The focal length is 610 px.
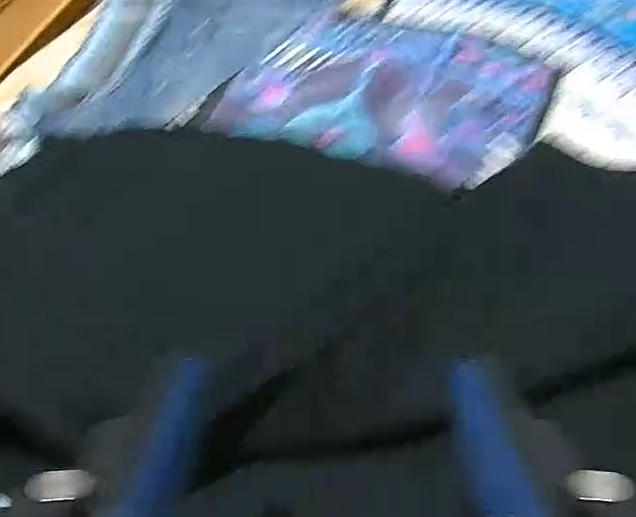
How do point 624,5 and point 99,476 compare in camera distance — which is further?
point 624,5

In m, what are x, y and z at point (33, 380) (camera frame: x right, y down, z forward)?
(-0.105, 0.046, 0.204)

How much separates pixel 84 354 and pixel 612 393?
199mm

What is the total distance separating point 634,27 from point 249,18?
34.6 centimetres

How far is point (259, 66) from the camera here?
37.8 centimetres

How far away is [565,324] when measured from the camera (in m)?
0.209

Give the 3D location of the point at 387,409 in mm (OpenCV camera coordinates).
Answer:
(23, 50, 195)

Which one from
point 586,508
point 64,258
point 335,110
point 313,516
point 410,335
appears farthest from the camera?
point 335,110

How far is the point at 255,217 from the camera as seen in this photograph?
0.849 feet

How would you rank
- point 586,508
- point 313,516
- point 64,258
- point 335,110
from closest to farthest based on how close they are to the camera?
1. point 586,508
2. point 313,516
3. point 64,258
4. point 335,110

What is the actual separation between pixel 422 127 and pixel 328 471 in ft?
0.689

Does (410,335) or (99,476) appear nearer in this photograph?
(99,476)

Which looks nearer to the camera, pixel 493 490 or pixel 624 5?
pixel 493 490

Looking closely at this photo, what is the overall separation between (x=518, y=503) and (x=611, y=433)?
14.0cm

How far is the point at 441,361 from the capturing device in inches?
8.08

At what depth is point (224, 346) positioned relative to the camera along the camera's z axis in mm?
215

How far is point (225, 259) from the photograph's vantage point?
9.65 inches

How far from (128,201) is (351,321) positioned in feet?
0.427

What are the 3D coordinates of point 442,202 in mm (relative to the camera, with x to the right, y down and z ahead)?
(54, -24, 258)

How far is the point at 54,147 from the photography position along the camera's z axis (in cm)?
37.1

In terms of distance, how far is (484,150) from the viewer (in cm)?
32.2

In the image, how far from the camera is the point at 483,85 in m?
0.334

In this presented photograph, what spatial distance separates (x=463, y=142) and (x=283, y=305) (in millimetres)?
158
